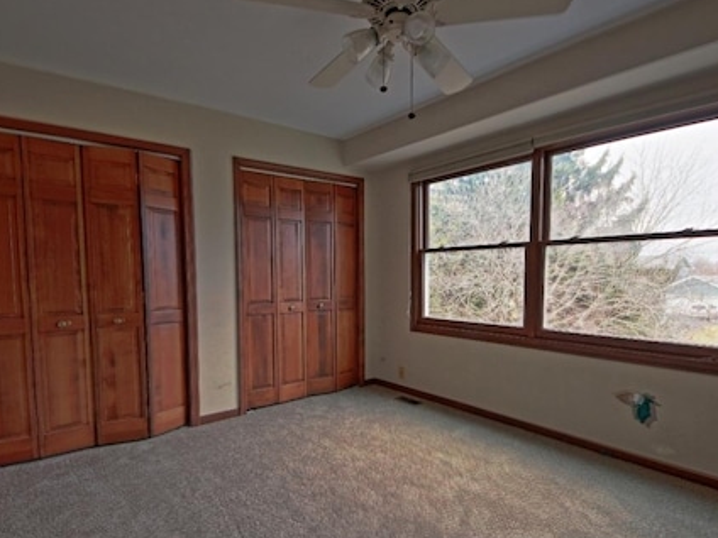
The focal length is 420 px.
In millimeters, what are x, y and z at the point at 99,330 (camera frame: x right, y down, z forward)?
(-1842, 452, 3008)

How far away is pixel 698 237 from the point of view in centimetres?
242

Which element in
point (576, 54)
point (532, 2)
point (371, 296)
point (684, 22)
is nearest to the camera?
point (532, 2)

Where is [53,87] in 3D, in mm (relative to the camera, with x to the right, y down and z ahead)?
(-2000, -1177, 2888)

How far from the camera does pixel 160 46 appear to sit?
254cm

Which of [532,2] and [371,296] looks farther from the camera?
[371,296]

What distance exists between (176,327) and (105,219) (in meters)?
0.94

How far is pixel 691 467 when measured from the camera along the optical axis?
236 cm

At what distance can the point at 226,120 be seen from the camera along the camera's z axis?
361cm

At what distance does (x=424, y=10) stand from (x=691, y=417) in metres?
2.62

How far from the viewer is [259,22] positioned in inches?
90.1

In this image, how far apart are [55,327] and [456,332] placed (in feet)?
10.0

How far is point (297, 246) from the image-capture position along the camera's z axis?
4.05 meters

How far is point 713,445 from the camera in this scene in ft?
7.52

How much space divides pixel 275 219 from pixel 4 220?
189 cm

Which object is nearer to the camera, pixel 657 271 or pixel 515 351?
pixel 657 271

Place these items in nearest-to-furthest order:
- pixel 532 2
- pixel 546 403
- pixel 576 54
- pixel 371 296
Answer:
pixel 532 2 → pixel 576 54 → pixel 546 403 → pixel 371 296

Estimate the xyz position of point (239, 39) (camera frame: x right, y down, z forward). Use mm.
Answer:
(-666, -1272, 2463)

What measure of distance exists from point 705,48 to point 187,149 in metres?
3.30

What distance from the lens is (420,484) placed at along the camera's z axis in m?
2.36

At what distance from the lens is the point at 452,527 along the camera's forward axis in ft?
6.43

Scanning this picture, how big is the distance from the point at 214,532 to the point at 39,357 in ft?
5.83

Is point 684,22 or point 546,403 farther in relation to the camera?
point 546,403
